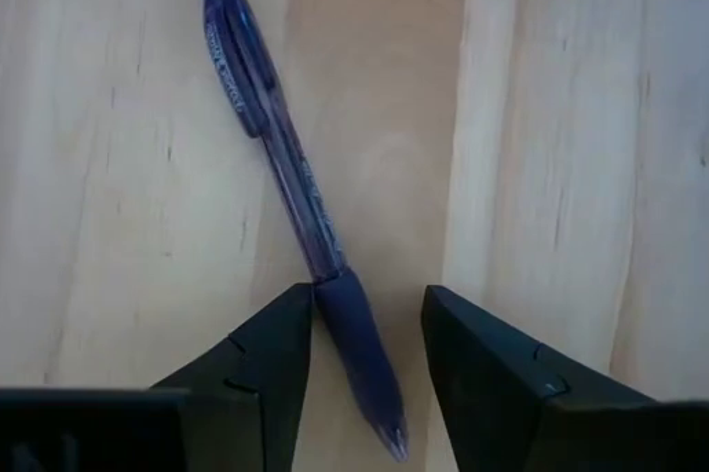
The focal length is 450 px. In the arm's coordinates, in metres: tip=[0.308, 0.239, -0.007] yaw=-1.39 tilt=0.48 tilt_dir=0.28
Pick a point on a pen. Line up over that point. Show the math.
Pen: at (237, 50)
Where the gripper would land: (370, 306)
Error right in the picture ~ -0.030 m
Error up in the picture ~ 0.058 m
Picture right, in the arm's axes = (cos(yaw), sin(yaw)) = (cos(-1.39), sin(-1.39)) = (0.180, -0.984)
Picture up, in the arm's axes = (-sin(yaw), cos(yaw)) = (0.984, 0.180)
Move = error right * picture right + error up * picture up = -0.030 * (0.180, -0.984) + 0.058 * (0.984, 0.180) = (0.052, 0.040) m
Target = tip + move = (0.308, 0.239) + (0.052, 0.040) = (0.360, 0.279) m
Length of the move = sqrt(0.052**2 + 0.040**2) = 0.066 m
Lined up before the move (within 0.02 m)? 0.066 >= 0.02, so no
